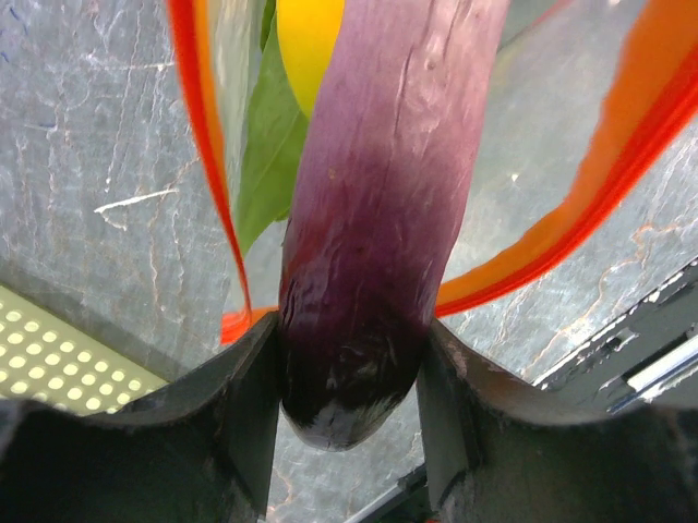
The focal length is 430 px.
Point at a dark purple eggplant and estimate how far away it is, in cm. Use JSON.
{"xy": [382, 218], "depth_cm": 9.7}
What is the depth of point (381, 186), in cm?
9.4
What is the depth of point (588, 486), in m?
0.04
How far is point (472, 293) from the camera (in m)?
0.29
